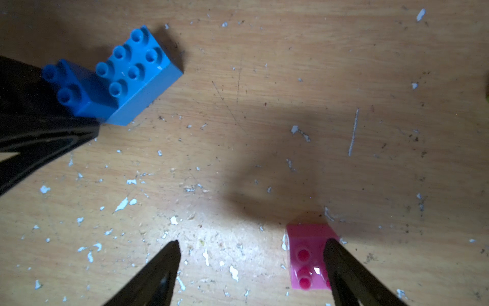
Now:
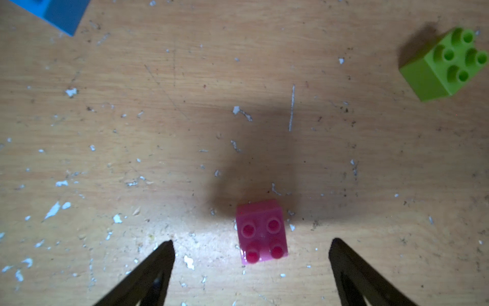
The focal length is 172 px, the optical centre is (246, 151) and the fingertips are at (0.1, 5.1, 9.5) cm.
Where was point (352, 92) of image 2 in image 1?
[425, 120]
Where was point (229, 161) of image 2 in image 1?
[282, 179]
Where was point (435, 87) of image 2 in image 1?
out of view
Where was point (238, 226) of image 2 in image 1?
[289, 248]
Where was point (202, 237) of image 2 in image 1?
[249, 250]
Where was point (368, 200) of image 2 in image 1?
[435, 241]
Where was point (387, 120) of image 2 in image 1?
[466, 153]
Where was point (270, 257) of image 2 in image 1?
[321, 286]
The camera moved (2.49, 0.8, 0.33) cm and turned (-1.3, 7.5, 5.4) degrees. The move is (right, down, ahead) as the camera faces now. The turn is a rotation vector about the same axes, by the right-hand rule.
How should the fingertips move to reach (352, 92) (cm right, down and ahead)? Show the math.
Match in image 1: (425, 120)
Lens distortion: small
With the camera's turn undone = (425, 120) rotated by (1.3, -7.5, -5.4) degrees = (381, 106)
Disparity in x = 381 - 352 = 29 px
Pixels from centre = 381 - 246 = 135 px
Depth = (focal length × move right - pixels from centre × move ahead) / disparity = (172 × 2.49 - 135 × 0.33) / 29 = (428.28 - 44.55) / 29 = 383.73 / 29 = 13.2 cm
Right of the camera ≈ 8.2 cm
Down from the camera ≈ -4.2 cm
Offset = (right, down, depth) - fingertips = (8.2, -4.2, 13.2) - (0.1, 5.1, 9.5) = (8.1, -9.3, 3.7) cm
Is that point where the fingertips would close? no
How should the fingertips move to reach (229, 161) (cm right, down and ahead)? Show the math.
Match in image 1: (282, 179)
Lens distortion: small
With the camera's turn undone = (282, 179) rotated by (1.3, -7.5, -5.4) degrees = (261, 172)
Disparity in x = 261 - 229 = 32 px
Pixels from centre = 261 - 246 = 15 px
Depth = (focal length × move right - pixels from centre × move ahead) / disparity = (172 × 2.49 - 15 × 0.33) / 32 = (428.28 - 4.95) / 32 = 423.33 / 32 = 13.2 cm
Right of the camera = (x - centre x) × depth / focal length = (229 - 246) × 13.2 / 172 = -1.3 cm
Down from the camera = (y - centre y) × depth / focal length = (161 - 151) × 13.2 / 172 = 0.8 cm
Offset = (right, down, depth) - fingertips = (-1.3, 0.8, 13.2) - (0.1, 5.1, 9.5) = (-1.4, -4.3, 3.7) cm
Is that point where the fingertips would close? no
